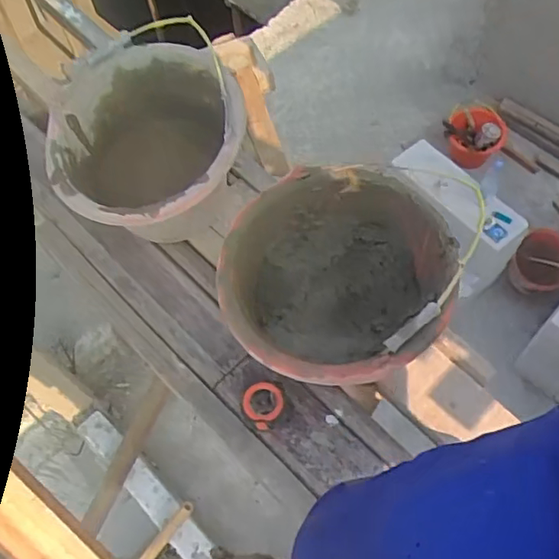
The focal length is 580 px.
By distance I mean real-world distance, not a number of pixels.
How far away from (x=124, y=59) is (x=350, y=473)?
0.636 meters

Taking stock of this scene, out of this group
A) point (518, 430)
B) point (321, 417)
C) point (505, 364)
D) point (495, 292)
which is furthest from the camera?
point (495, 292)

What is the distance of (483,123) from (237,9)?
1.233 m

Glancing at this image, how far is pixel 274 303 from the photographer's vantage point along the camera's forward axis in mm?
741

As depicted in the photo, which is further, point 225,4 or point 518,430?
point 225,4

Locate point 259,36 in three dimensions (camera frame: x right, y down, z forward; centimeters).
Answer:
(-8.4, -101.0, 242.1)

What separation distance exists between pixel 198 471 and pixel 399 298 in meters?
1.526

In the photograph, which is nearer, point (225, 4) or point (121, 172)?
point (121, 172)

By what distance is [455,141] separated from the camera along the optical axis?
2416 mm

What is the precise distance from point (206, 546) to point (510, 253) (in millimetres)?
1499

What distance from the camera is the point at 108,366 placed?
2068 millimetres

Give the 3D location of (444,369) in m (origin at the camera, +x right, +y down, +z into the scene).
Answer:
(0.236, 0.129, 0.832)

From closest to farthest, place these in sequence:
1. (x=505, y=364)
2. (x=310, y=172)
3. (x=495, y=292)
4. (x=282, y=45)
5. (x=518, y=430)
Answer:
(x=518, y=430) → (x=310, y=172) → (x=505, y=364) → (x=495, y=292) → (x=282, y=45)

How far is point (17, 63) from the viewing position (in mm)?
739

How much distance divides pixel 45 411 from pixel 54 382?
0.470 ft

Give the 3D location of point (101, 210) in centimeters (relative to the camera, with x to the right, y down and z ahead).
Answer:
(-22.0, -8.6, 72.2)

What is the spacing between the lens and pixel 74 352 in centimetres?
199.4

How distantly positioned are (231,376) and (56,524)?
382mm

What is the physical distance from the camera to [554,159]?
2.549 m

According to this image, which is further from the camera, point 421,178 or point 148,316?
point 421,178

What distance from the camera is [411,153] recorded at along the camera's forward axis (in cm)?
208.0

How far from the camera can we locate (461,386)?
2.688 feet

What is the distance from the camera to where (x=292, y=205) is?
2.464 feet
